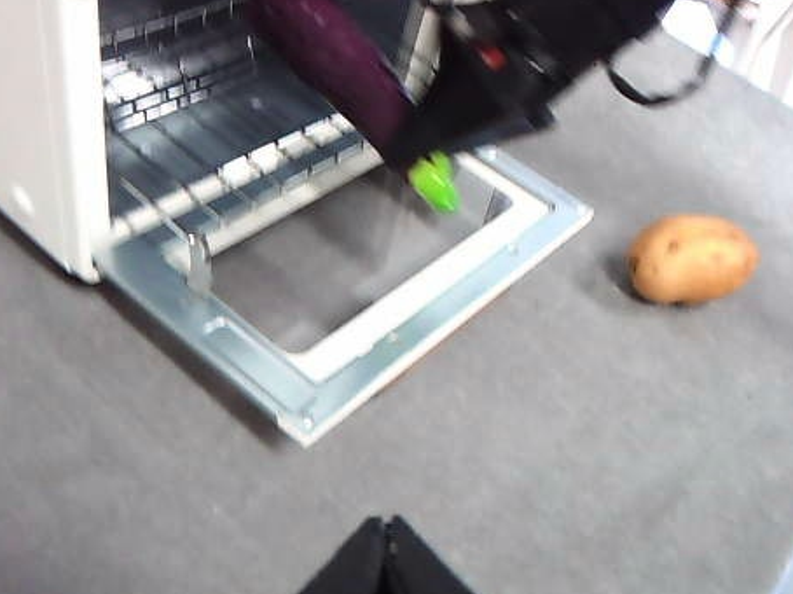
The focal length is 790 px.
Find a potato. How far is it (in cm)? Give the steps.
Position in the image: (690, 259)
Edge pixels: (627, 259), (758, 259)
Size in the image = 758 - 627 = 131 px
True size: about 9.1 cm
Distance from the camera = focal length * true size / size in the image = 790 * 9.1 / 131 = 54.9 cm
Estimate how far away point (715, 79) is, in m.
0.814
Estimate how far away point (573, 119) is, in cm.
70.6
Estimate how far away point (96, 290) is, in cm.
46.8
